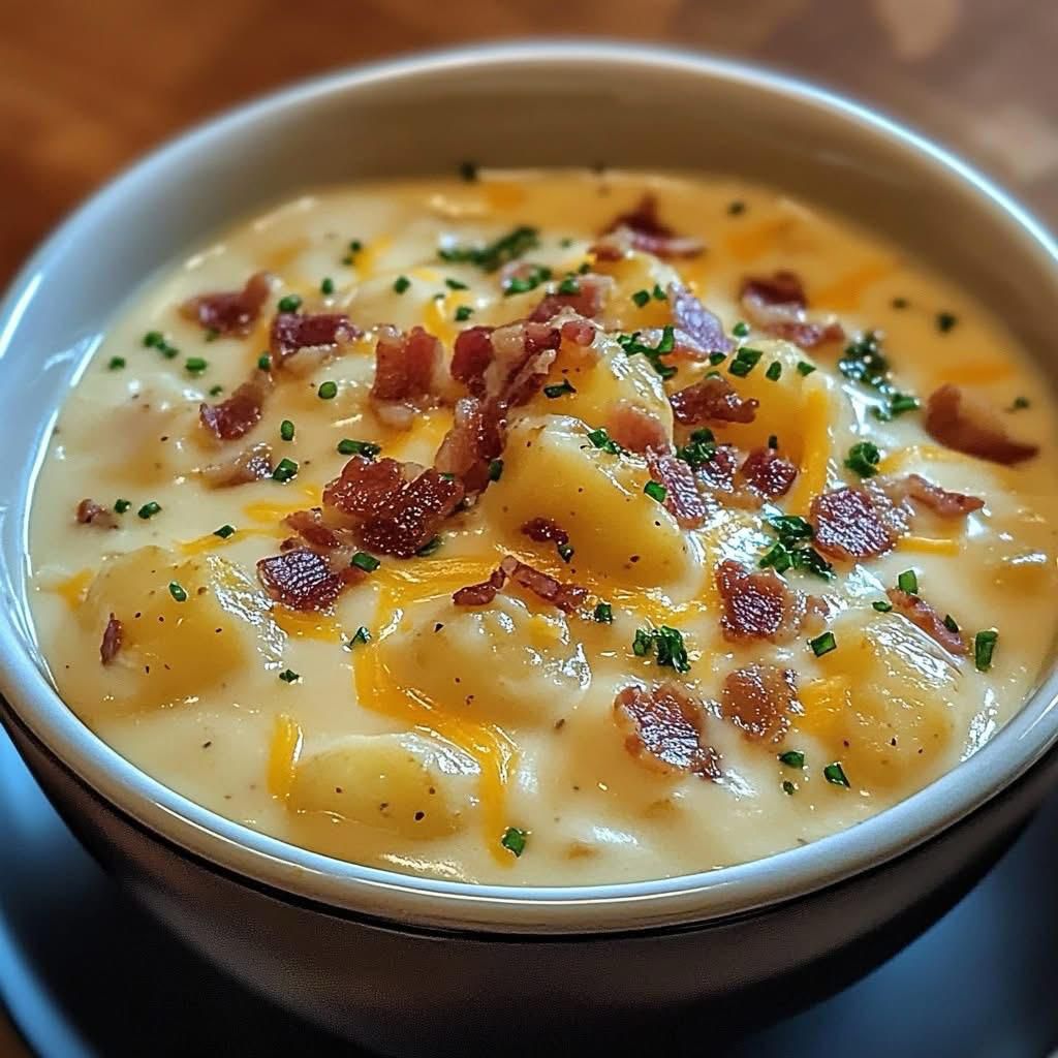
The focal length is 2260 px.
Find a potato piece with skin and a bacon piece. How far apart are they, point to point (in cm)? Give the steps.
Potato piece with skin: at (170, 629), depth: about 26.8 cm
Bacon piece: at (393, 502), depth: about 28.0 cm
Difference across the image: about 3.0 cm
Depth difference = 28.0 - 26.8 = 1.2 cm
Straight-line distance = sqrt(difference across the image^2 + depth difference^2) = sqrt(3.0^2 + 1.2^2) = 3.2 cm
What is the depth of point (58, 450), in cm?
30.7
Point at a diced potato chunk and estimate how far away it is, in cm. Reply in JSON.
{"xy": [588, 502], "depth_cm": 27.4}
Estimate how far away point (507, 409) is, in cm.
29.0
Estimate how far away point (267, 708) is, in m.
0.264
